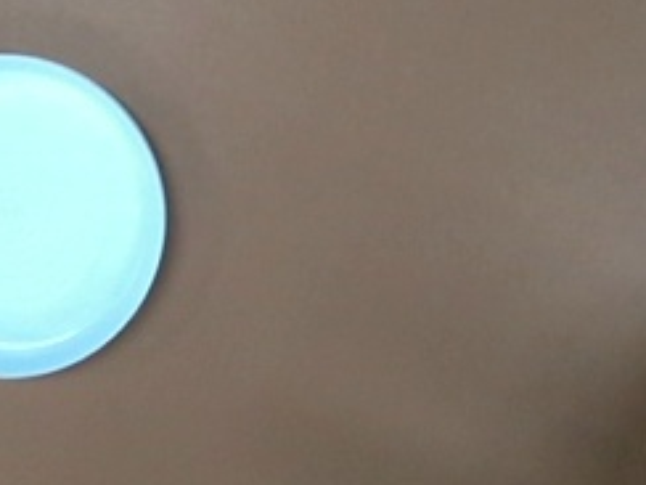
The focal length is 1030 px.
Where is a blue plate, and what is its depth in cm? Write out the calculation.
Pixel: (6, 218)
Opposite edges: (6, 54), (6, 377)
Apparent size = 377 - 54 = 323 px
Physical size ~ 18.6 cm
Distance = focal length * physical size / apparent size = 1030 * 18.6 / 323 = 59.3 cm
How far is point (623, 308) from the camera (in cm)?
58.7
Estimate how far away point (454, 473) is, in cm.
60.0
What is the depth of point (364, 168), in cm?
59.0
